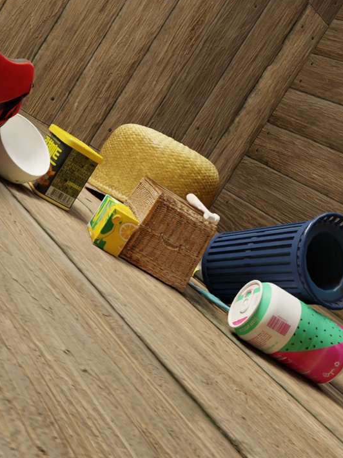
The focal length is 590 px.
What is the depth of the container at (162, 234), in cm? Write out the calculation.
Opposite edges: (124, 202), (204, 250)
Physical size: about 14.8 cm
Apparent size = sqrt((204 - 124)^2 + (250 - 202)^2) = 93 px
Depth = focal length * physical size / apparent size = 590 * 14.8 / 93 = 93.9 cm
